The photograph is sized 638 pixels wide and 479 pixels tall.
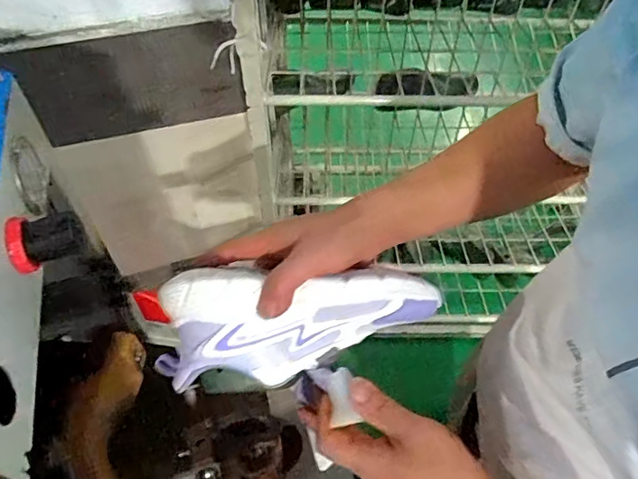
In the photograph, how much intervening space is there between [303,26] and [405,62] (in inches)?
8.39

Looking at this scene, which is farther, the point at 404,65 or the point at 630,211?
the point at 404,65

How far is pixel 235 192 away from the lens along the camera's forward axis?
1.155m

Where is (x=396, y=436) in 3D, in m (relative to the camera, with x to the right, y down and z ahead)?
(0.059, 0.150, 0.392)

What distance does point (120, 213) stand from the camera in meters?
1.177

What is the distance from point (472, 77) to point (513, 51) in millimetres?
90

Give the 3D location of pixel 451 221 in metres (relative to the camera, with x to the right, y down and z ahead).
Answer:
(0.121, -0.016, 0.473)

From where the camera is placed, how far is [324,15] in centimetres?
96.0

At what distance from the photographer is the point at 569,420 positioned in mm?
346

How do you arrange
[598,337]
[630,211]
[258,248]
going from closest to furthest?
1. [630,211]
2. [598,337]
3. [258,248]

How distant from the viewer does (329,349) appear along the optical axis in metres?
0.457

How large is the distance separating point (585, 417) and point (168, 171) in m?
0.875

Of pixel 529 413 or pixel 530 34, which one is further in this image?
pixel 530 34

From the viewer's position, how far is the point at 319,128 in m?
1.164

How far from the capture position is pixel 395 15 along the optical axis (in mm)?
961

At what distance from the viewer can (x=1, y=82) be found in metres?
0.368

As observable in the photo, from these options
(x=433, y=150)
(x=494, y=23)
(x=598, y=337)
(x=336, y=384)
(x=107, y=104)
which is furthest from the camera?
(x=433, y=150)

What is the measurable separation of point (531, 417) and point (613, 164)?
0.185 metres

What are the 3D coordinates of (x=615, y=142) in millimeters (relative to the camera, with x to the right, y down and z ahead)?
(190, -62, 331)

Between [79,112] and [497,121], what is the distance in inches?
28.00

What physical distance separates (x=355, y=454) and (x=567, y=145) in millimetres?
314

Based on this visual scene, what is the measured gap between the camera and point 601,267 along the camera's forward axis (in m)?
0.339

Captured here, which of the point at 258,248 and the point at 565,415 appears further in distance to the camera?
the point at 258,248
